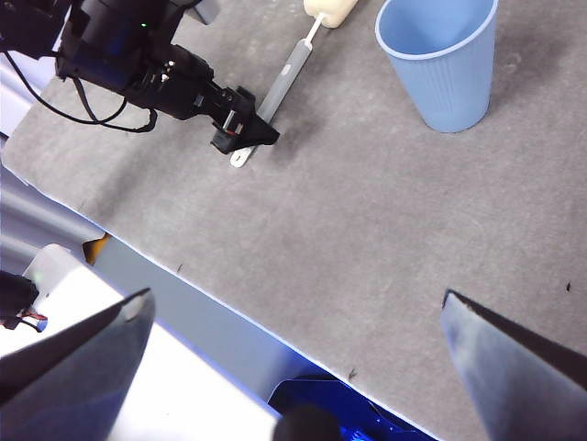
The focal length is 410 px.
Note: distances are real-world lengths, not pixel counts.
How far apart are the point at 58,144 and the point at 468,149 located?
0.616 meters

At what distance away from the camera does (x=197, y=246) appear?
1.440ft

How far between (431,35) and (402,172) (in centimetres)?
11.2

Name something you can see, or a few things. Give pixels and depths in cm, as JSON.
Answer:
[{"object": "brush", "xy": [285, 82], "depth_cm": 47.0}]

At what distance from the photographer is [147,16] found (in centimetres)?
31.2

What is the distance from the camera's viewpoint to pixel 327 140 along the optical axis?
42.0 cm

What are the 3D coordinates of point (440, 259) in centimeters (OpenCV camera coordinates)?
(10.8, 3.1, 32.1)

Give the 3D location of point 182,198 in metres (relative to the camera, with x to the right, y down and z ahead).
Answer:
(-0.138, -0.024, 0.481)

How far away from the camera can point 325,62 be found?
46.7 cm

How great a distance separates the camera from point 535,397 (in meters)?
0.089

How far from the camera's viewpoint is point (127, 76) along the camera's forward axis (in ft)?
1.079

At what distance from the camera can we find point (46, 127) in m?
0.706

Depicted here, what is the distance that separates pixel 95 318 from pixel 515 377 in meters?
0.102

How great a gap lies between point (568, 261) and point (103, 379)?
0.962 feet

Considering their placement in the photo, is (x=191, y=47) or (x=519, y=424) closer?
(x=519, y=424)

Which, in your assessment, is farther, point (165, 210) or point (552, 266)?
point (165, 210)

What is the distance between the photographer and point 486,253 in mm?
308

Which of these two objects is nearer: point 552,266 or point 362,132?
point 552,266
